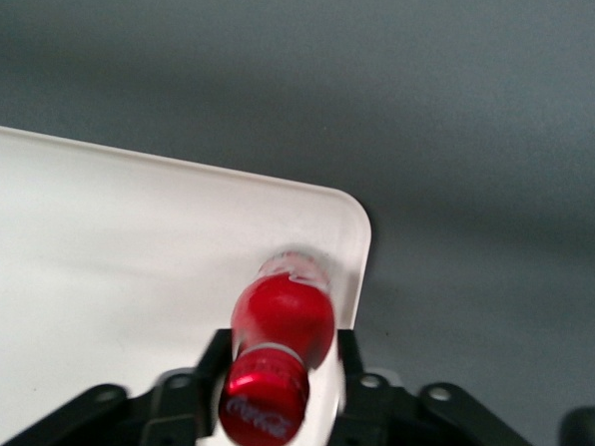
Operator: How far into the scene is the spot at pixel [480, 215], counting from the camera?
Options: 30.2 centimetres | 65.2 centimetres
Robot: 30.2 centimetres
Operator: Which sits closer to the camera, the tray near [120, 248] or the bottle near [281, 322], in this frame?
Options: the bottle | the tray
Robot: the bottle
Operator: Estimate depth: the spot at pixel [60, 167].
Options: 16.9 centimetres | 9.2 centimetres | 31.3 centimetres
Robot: 31.3 centimetres
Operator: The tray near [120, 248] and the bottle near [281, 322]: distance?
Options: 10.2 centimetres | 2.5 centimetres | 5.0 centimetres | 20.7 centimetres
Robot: 20.7 centimetres
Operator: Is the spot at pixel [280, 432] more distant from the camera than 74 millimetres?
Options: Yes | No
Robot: Yes
